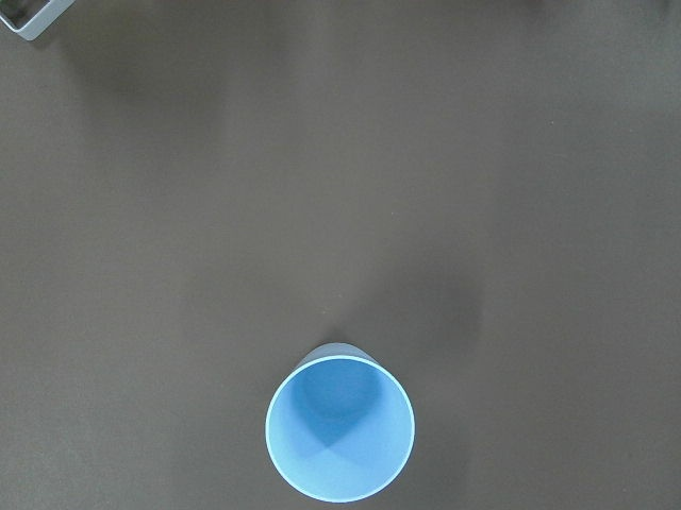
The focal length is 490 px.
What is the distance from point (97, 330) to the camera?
13.03 inches

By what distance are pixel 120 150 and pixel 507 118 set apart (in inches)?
10.22

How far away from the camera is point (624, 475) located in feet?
1.139

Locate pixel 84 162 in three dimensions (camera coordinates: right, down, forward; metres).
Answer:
(-0.169, -0.064, 0.327)

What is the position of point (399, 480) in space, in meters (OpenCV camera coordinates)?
(0.041, 0.155, 0.343)

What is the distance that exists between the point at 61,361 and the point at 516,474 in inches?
12.62

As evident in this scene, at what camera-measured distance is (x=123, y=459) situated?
0.335 meters

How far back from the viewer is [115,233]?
32.9 centimetres

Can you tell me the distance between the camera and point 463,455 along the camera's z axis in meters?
0.343

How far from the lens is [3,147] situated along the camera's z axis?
0.324m

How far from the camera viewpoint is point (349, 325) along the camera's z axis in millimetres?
337

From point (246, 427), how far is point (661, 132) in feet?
1.149

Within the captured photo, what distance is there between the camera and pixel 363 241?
0.335 meters

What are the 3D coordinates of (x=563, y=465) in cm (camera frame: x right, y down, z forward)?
(15.5, 14.6, 34.5)

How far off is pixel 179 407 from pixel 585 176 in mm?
319

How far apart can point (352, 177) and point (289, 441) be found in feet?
0.564

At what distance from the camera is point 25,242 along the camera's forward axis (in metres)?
0.327

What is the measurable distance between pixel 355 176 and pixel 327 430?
0.171m
